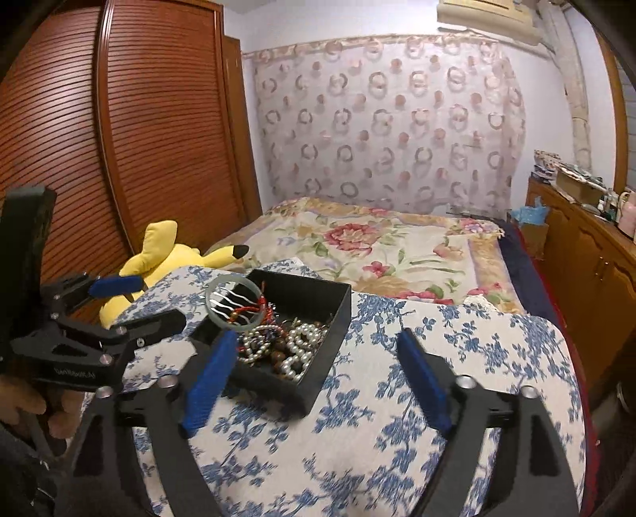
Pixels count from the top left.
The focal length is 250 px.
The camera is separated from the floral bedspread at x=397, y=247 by 1005 mm.
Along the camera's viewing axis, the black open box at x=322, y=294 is 274 mm out.
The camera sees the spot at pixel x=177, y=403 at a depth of 61 mm.
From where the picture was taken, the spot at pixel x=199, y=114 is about 911 mm away.
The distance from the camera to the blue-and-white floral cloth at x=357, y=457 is 154 mm.
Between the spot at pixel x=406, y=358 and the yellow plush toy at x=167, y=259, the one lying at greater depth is the yellow plush toy at x=167, y=259.
